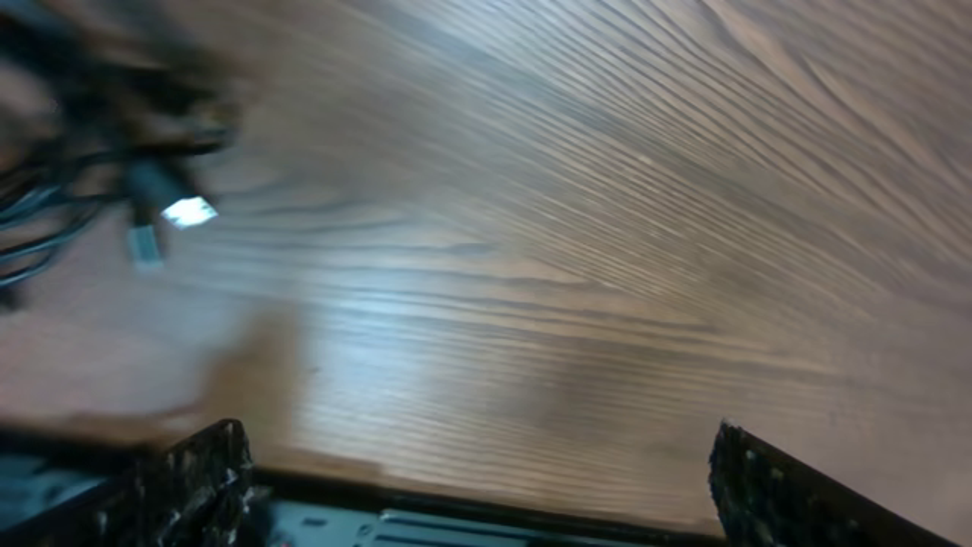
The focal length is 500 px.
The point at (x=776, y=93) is 0.0 cm above the table.
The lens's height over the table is 25.4 cm.
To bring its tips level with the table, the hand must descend 18.7 cm.
